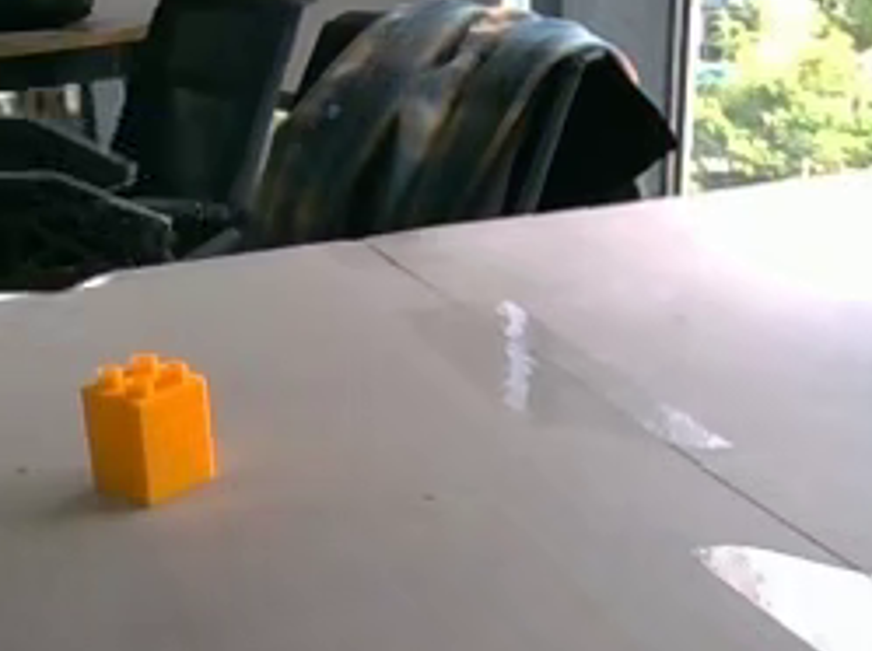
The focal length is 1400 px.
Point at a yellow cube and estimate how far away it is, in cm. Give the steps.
Pixel: (148, 425)
Opposite edges: (139, 354), (160, 503)
Size in the image = √((160 - 139)² + (503 - 354)²) = 150 px
Actual size ≈ 5.2 cm
Depth = focal length · actual size / size in the image = 1400 · 5.2 / 150 = 48.5 cm
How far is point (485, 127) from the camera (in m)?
1.01
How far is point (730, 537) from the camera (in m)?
0.43
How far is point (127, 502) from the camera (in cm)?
48.1
